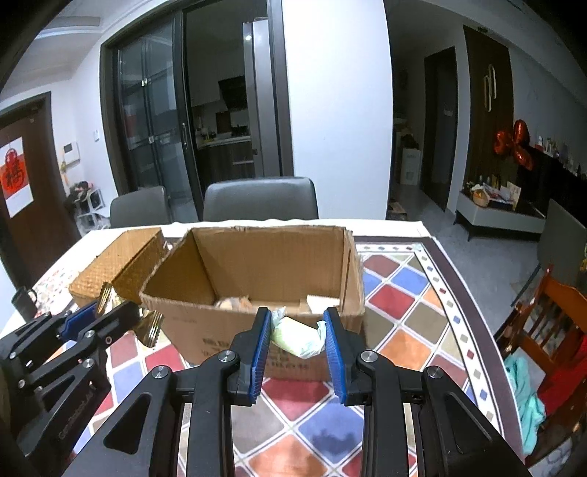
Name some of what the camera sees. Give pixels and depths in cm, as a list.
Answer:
- pale green wrapped snack (298, 336): 10.9 cm

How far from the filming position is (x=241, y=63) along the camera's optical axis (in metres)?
2.361

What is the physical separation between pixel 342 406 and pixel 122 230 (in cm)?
95.8

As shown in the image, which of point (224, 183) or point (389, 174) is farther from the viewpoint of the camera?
point (389, 174)

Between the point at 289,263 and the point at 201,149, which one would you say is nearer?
the point at 289,263

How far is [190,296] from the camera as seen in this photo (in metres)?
0.306

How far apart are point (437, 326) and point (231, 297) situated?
1.178 ft

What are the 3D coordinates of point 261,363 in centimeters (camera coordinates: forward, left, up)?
(8.0, 1.4, -4.3)

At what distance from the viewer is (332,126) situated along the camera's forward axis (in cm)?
111.7

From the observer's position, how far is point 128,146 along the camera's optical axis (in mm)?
1352

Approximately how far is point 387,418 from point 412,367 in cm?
27.7

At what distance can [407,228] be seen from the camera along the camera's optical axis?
582mm

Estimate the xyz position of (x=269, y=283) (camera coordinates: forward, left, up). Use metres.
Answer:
(0.354, 0.044, -0.049)

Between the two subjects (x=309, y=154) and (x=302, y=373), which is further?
(x=309, y=154)

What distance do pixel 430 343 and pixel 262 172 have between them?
1543 millimetres

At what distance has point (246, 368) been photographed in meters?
0.071

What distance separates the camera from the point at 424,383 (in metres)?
0.061

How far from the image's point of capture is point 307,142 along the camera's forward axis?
1.190 metres
